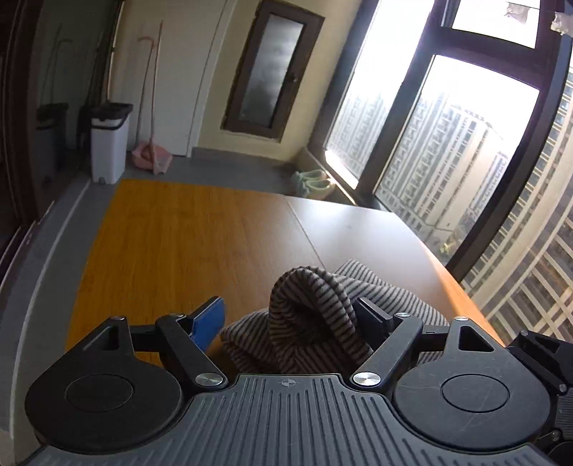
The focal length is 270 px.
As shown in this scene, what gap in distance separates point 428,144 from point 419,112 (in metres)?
0.19

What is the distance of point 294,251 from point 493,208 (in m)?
0.83

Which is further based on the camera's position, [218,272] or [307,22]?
[307,22]

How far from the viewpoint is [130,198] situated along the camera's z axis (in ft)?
0.98

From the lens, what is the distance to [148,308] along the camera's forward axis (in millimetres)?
189

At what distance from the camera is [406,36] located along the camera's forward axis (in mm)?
1090

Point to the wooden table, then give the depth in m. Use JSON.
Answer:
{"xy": [172, 244], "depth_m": 0.258}

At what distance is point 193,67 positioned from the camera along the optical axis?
1348 millimetres

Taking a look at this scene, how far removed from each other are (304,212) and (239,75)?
156.4 centimetres

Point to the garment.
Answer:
[311,312]

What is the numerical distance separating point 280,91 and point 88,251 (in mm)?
1559

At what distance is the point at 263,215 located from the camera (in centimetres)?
36.1

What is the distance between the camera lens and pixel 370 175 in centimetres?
139.6

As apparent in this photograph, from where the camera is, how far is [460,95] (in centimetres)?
88.0

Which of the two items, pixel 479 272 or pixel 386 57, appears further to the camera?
pixel 386 57

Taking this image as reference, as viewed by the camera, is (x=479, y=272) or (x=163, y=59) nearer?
(x=479, y=272)

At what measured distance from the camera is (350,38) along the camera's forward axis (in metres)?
1.48

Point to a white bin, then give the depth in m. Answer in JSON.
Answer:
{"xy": [109, 143], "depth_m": 1.060}

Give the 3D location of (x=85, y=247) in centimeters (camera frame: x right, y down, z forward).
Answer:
(-79.1, 3.2, 83.2)

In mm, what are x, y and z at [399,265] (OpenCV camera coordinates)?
(168, 40, 377)
